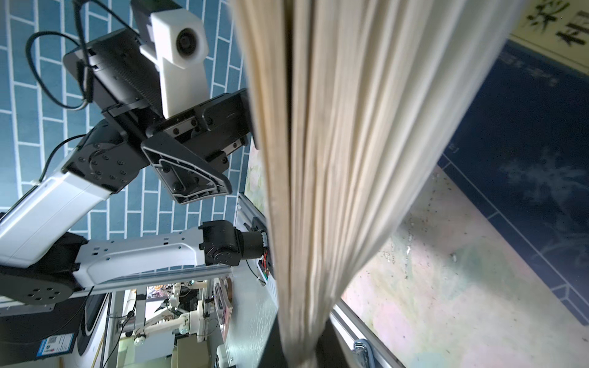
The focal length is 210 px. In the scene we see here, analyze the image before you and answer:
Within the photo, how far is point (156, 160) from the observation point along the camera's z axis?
16.6cm

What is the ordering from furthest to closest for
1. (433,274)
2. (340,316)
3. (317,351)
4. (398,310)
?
1. (340,316)
2. (398,310)
3. (433,274)
4. (317,351)

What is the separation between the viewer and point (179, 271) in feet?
2.43

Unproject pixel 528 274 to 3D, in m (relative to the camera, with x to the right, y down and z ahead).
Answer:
(0.157, 0.052, 0.142)

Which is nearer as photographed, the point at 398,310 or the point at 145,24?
the point at 145,24

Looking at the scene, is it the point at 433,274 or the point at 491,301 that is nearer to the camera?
the point at 491,301

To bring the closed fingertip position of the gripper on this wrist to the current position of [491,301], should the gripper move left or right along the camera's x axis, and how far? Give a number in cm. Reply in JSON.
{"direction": "right", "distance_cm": 14.7}

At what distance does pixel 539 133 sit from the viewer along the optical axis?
0.14 m

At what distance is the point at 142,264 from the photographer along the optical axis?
1.191 ft

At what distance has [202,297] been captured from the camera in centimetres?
124.9

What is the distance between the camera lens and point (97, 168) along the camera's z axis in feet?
0.77

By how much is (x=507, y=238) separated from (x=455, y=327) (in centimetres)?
8.3

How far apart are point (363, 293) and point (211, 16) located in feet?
2.56

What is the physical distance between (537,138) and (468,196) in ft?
0.17

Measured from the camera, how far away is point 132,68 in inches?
7.71

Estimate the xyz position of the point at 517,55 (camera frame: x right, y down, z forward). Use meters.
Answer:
(0.151, -0.090, 0.144)

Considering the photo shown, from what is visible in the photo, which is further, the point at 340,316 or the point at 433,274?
the point at 340,316

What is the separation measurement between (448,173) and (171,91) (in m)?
0.25

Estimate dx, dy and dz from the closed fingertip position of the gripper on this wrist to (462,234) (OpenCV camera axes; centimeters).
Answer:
(13.9, -1.8, 8.1)

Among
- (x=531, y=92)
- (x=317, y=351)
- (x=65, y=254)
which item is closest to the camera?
(x=317, y=351)

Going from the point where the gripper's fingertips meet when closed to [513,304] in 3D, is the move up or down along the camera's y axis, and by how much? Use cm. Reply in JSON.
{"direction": "down", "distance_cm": 2.3}

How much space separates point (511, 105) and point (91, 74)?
349 millimetres

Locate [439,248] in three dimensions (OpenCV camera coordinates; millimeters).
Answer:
(128, 48, 191)

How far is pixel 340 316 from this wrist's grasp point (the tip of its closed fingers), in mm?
236

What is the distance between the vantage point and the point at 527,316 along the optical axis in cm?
14.1

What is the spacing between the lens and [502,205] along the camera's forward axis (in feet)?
0.50
